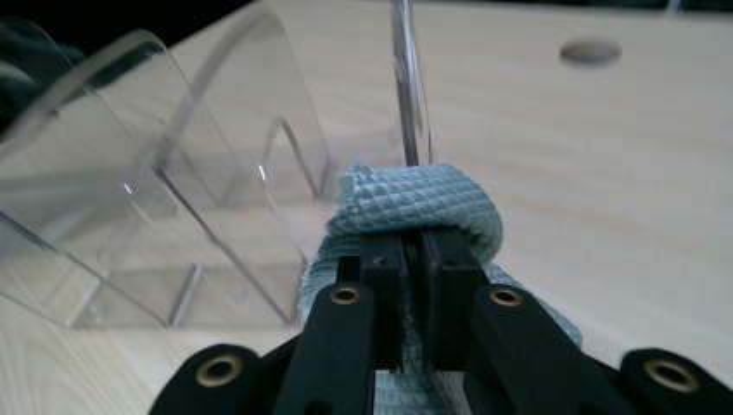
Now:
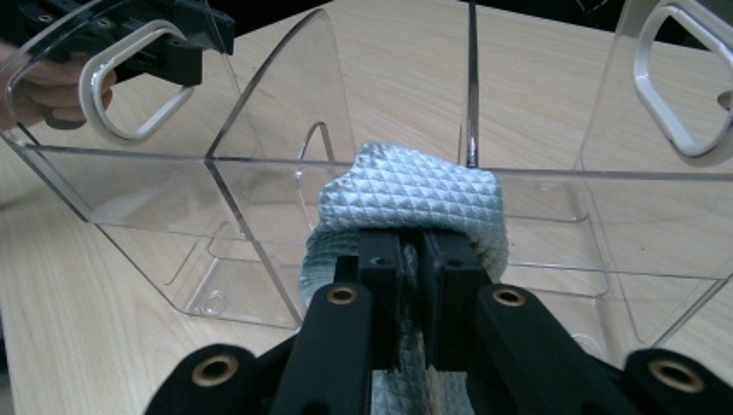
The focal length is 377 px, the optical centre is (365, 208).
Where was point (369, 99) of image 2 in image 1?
[255, 107]
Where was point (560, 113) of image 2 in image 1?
[425, 88]
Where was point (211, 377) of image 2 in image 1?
on the gripper
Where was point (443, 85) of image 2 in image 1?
[324, 81]
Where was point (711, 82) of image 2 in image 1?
[555, 37]
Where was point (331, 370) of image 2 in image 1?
on the gripper
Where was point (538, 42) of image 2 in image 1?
[413, 24]
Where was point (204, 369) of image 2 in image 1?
on the gripper
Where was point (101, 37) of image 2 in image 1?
out of view
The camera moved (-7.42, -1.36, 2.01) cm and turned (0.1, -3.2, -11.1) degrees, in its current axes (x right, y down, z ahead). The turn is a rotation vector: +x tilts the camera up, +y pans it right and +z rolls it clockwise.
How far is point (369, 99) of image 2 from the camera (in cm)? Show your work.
Match in image 1: (255, 107)
Lens distortion: small
Without the rotation = (255, 107) rotated by (-0.1, 3.2, 11.1) degrees = (298, 92)
Disparity in x = 298 - 369 = -71 px
Pixels from centre = 298 - 365 = -67 px
Depth = (focal length * move right - pixels from centre * move ahead) / disparity = (377 * (-7.42) - (-67) * 2.01) / (-71) = (-2797.34 - (-134.67)) / (-71) = -2662.67 / (-71) = 37.5 cm
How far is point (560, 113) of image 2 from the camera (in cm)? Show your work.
Match in image 1: (425, 88)
Lens distortion: small
Without the rotation = (425, 88) rotated by (-0.1, 3.2, 11.1) degrees = (469, 103)
Disparity in x = 469 - 560 = -91 px
Pixels from centre = 469 - 365 = 104 px
Depth = (focal length * move right - pixels from centre * move ahead) / disparity = (377 * (-7.42) - 104 * 2.01) / (-91) = (-2797.34 - 209.04) / (-91) = -3006.38 / (-91) = 33.0 cm
